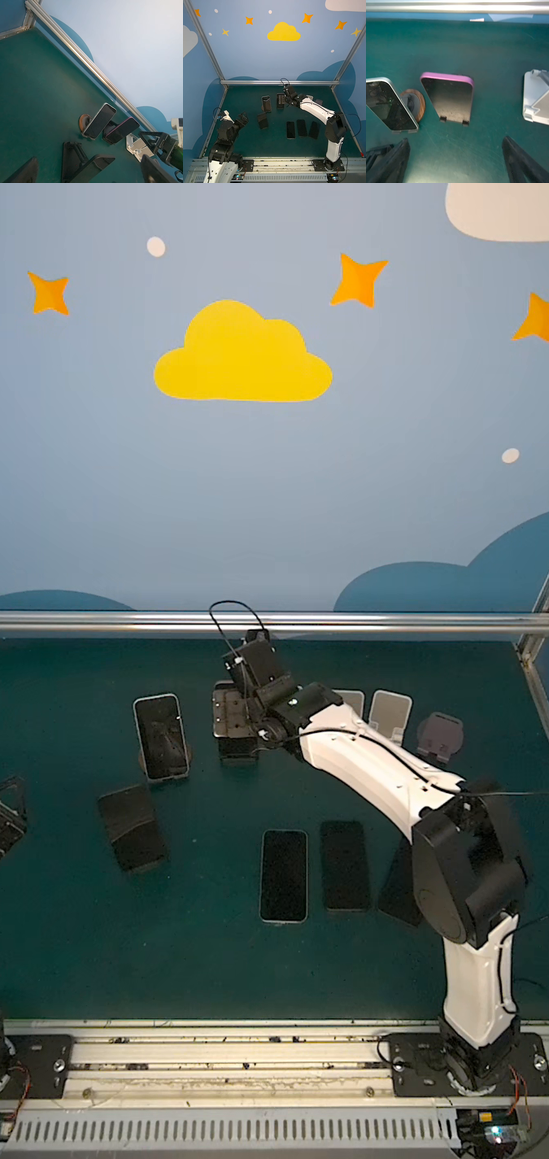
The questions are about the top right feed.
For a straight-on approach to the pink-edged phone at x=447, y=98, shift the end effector 0.009 m left and 0.003 m up.
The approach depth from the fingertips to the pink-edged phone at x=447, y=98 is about 0.075 m.
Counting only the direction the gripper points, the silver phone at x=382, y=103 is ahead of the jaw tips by 0.101 m.
